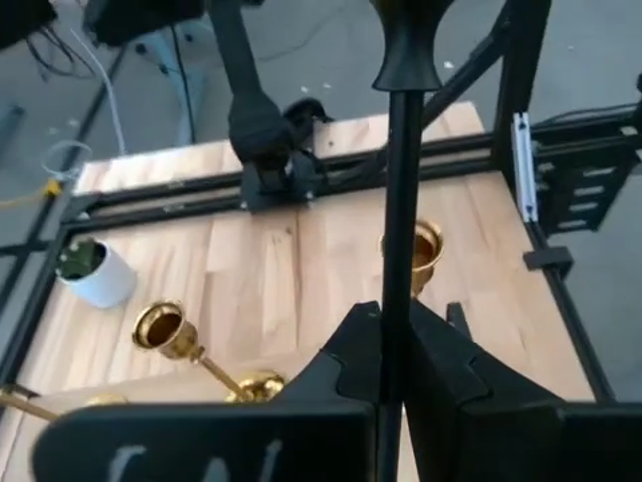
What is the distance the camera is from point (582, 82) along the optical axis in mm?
2006

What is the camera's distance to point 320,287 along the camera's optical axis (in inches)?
23.87

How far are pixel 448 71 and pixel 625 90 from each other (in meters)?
0.845

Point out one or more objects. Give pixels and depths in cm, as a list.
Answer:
- green plant [80, 257]: 61.8 cm

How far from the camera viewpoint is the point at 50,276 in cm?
70.1

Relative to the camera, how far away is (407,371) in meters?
0.087

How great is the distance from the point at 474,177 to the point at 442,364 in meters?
0.661

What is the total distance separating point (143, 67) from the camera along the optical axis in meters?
2.861

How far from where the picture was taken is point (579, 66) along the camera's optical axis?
2080 millimetres

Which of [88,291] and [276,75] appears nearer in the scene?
[88,291]

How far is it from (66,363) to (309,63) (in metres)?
2.313

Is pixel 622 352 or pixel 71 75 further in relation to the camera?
pixel 71 75

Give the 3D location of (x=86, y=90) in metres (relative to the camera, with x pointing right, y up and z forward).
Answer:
(-1.473, 0.949, 2.826)

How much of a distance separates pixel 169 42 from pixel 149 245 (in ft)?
6.233

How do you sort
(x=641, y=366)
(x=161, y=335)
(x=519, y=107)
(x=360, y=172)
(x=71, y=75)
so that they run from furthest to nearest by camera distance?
1. (x=71, y=75)
2. (x=641, y=366)
3. (x=360, y=172)
4. (x=519, y=107)
5. (x=161, y=335)

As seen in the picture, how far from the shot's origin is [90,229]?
75.4cm

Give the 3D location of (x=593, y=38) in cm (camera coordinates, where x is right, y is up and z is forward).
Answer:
(145.8, 108.6, 220.7)

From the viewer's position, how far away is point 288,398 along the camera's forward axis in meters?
0.061
